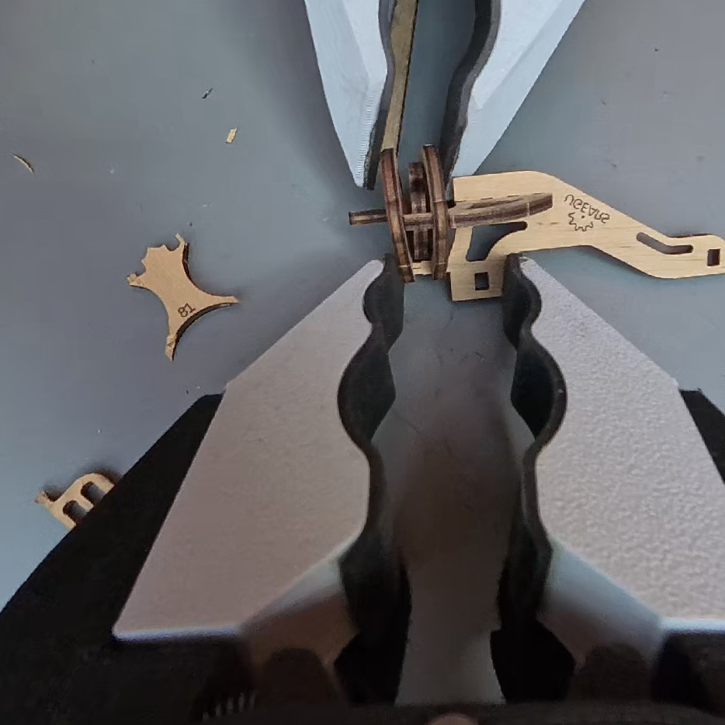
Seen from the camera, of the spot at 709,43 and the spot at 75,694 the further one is the spot at 709,43.
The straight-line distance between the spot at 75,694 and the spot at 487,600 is 9.1 cm.
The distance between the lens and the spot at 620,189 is 15.1 cm.
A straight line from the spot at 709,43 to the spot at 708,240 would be 6.4 cm long.
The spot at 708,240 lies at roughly 13.8 cm from the camera.
